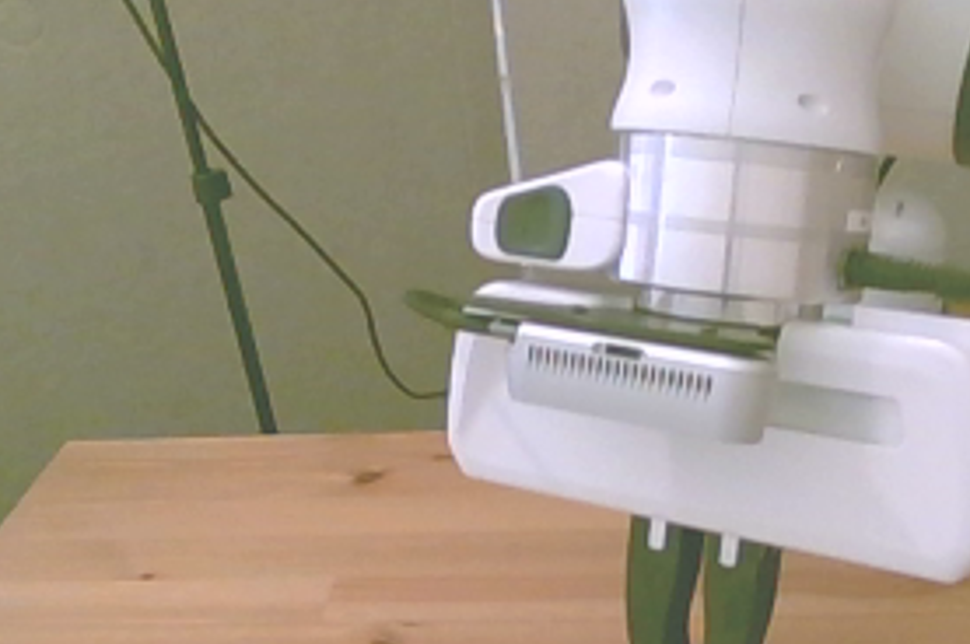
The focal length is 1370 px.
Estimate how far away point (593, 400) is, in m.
0.468
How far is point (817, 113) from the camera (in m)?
0.408
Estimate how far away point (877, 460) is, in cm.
42.4
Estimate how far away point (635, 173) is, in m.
0.420
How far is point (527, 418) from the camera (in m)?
0.482
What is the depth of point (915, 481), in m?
0.419
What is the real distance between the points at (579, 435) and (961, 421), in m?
0.134
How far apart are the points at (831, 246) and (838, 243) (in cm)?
0.3
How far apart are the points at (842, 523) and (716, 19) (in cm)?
15.6
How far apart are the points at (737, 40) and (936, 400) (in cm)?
12.1
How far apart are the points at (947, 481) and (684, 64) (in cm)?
14.7
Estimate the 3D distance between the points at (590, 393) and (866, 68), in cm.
13.8
